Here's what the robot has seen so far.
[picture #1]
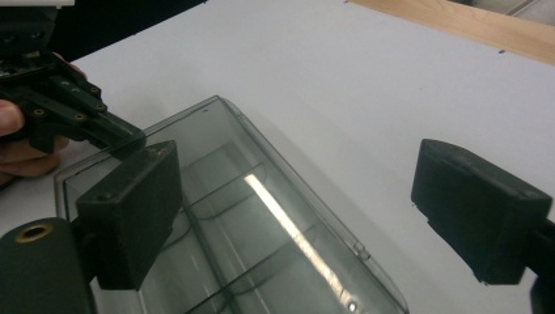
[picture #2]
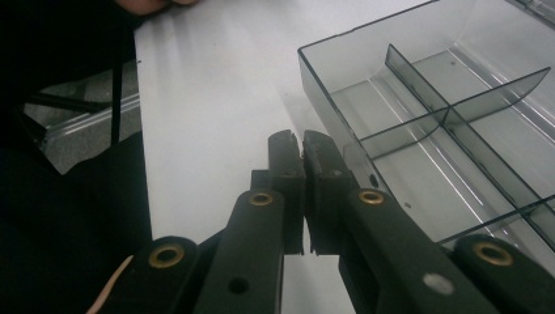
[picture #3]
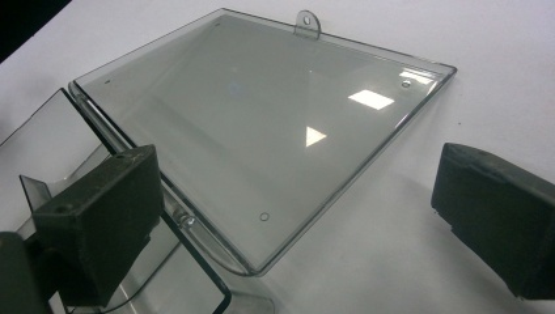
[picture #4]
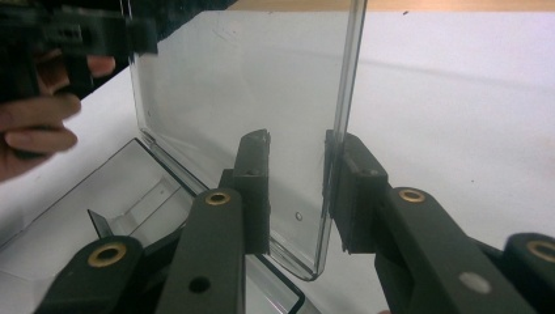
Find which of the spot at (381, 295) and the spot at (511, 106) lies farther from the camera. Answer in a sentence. The farther one is the spot at (511, 106).
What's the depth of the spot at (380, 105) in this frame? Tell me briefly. Depth: 8.2 inches.
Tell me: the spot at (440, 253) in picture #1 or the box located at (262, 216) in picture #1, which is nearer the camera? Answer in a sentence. The spot at (440, 253) in picture #1 is in front.
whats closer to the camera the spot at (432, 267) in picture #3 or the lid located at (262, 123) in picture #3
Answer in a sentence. The spot at (432, 267) in picture #3 sits closer.
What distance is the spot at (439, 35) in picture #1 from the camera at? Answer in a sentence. That's 11.8 inches.
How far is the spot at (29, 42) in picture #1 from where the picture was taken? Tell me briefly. 8.3 inches from the camera.
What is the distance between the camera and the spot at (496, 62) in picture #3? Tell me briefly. 5.0 inches.
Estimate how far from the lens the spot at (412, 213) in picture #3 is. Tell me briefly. Estimated at 4.3 inches.
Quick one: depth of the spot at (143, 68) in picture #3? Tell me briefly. Looks like 9.5 inches.
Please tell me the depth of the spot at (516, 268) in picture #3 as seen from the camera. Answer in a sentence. The spot at (516, 268) in picture #3 sits about 2.5 inches away.
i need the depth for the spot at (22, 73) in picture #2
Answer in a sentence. The camera is 11.4 inches from the spot at (22, 73) in picture #2.
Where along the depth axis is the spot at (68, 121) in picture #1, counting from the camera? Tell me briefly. Close to 7.7 inches.
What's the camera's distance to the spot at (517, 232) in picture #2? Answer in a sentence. I'd estimate 5.2 inches.
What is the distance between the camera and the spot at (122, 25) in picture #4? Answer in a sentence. The spot at (122, 25) in picture #4 sits about 6.4 inches away.
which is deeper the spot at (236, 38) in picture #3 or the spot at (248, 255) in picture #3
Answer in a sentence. The more distant is the spot at (236, 38) in picture #3.
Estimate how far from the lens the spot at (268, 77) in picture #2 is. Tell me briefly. Estimated at 8.6 inches.
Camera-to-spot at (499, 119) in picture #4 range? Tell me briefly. Looks like 6.5 inches.
